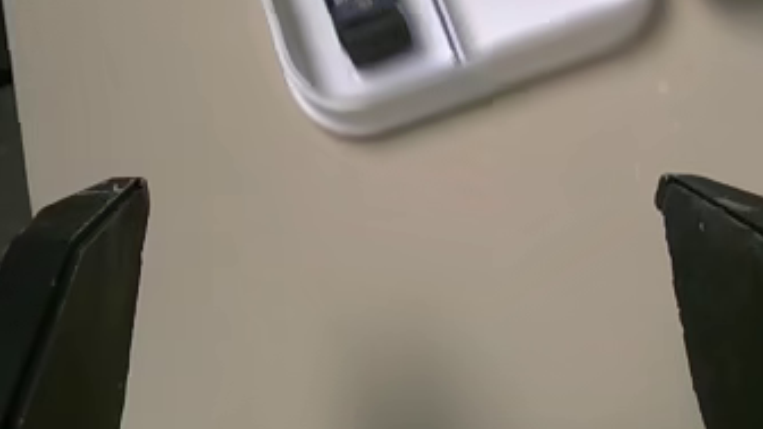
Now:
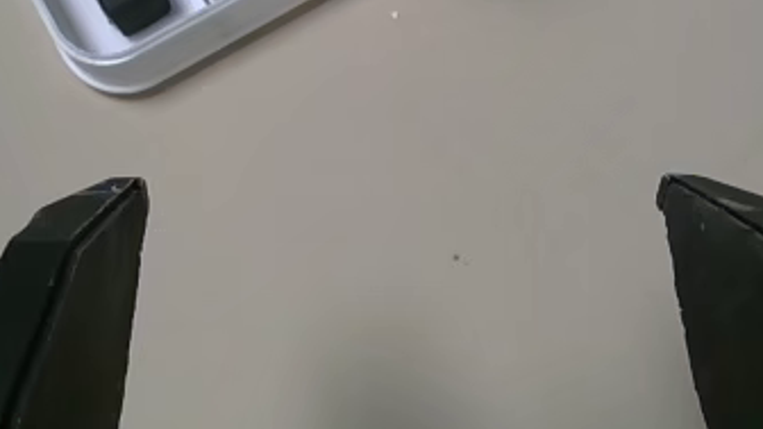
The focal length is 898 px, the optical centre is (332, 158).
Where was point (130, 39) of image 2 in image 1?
[363, 78]
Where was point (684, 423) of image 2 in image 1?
out of view
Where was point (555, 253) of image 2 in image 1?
out of view
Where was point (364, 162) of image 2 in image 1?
[606, 262]
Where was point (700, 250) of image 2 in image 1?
on the gripper
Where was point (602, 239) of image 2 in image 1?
out of view
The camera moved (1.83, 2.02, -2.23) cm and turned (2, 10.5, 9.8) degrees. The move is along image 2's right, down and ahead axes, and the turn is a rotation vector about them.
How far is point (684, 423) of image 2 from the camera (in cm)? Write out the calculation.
Match in image 1: out of view, so can't triangulate
Estimated depth ~ 18.8 cm
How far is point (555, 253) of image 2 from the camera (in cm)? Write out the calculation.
Match in image 1: out of view, so can't triangulate
Estimated depth ~ 20.3 cm
